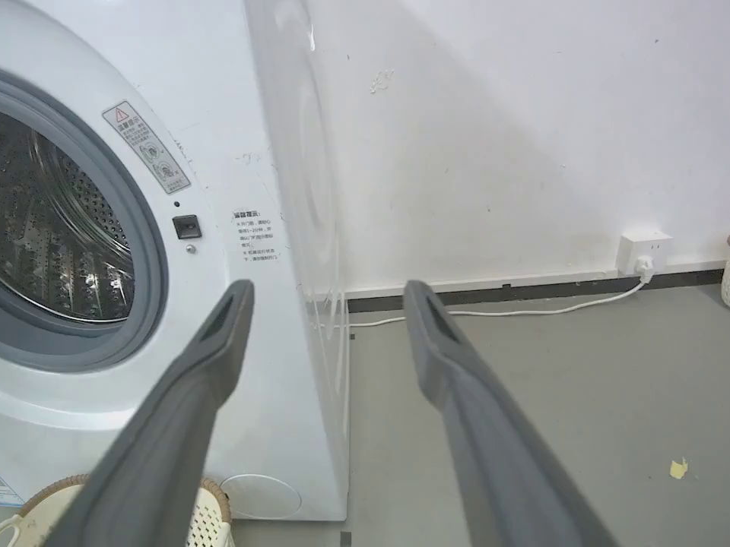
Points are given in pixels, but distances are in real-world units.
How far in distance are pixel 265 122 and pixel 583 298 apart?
0.933 metres

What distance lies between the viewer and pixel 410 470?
2.031ft

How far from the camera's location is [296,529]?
0.538 m

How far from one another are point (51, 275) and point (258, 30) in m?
0.511

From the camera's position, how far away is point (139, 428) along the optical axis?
6.2 centimetres

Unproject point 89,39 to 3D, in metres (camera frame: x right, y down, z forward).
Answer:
(-0.194, -0.167, 0.234)

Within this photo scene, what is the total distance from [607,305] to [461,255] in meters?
0.366

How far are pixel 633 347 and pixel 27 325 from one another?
106.8 cm

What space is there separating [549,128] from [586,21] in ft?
0.623

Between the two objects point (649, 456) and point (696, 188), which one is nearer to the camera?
point (649, 456)

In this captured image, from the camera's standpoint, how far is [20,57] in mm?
250

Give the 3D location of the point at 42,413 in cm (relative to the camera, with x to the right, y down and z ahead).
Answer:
(-42.3, 18.6, 43.3)

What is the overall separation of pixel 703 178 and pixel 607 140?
0.246m

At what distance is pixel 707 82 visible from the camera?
76.0 cm

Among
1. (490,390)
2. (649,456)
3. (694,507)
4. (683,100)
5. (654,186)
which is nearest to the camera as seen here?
(490,390)

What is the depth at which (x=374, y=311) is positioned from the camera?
39.43 inches

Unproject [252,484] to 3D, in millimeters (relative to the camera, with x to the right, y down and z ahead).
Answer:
(-150, 281, 479)

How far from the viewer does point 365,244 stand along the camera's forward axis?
90.5 cm

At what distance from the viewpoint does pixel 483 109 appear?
0.767 m

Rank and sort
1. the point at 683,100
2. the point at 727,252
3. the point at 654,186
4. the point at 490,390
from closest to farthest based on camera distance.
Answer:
the point at 490,390 → the point at 683,100 → the point at 654,186 → the point at 727,252

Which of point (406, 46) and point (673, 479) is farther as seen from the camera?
point (406, 46)

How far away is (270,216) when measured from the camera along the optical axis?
0.300 meters

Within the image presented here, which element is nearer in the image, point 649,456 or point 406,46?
point 649,456
